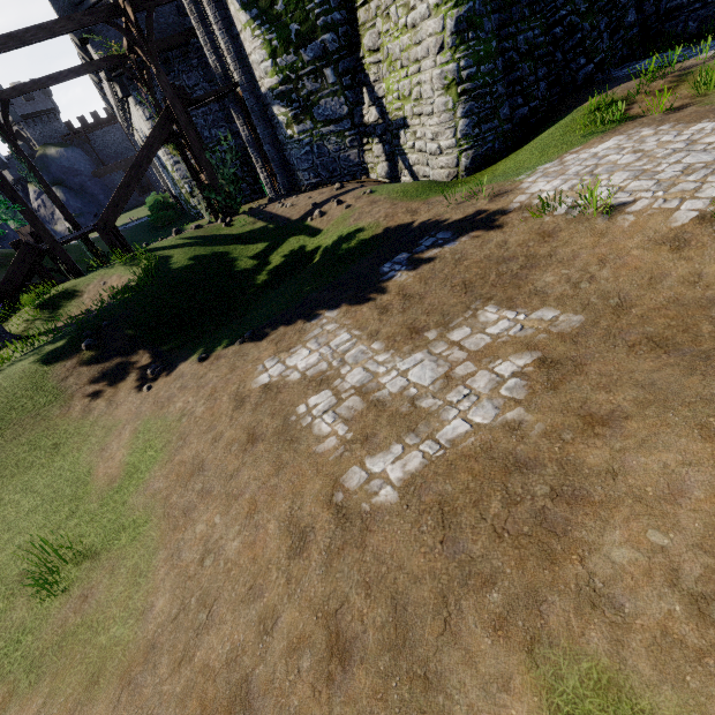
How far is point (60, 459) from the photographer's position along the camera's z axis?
6.50m

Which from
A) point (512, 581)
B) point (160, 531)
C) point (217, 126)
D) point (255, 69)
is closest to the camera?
point (512, 581)

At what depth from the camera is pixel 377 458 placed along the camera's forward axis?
3883 mm

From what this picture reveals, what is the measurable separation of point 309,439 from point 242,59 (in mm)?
16677

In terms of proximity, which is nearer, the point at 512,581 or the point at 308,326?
the point at 512,581

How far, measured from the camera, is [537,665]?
7.09ft

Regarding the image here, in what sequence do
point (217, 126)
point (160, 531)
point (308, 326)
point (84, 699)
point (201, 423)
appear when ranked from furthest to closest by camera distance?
point (217, 126) > point (308, 326) > point (201, 423) > point (160, 531) > point (84, 699)

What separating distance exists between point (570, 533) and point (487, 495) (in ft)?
2.13

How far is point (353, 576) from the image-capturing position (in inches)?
119

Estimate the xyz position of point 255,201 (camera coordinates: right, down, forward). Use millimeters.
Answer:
(-6443, -9850, 23385)

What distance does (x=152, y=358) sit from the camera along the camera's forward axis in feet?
27.4

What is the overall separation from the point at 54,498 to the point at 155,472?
1.93 metres

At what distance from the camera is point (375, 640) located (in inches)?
103

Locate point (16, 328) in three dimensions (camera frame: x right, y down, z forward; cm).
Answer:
(-1094, -94, 1189)

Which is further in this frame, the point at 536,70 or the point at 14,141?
the point at 14,141

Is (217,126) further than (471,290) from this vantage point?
Yes

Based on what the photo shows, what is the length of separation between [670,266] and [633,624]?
4103 mm

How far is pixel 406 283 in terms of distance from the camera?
663 centimetres

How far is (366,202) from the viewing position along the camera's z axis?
10.5 metres

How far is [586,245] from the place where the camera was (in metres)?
5.47

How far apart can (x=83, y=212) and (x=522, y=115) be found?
59440 millimetres

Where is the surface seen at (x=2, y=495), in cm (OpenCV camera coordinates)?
(-592, 231, 617)

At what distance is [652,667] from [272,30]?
57.2 feet
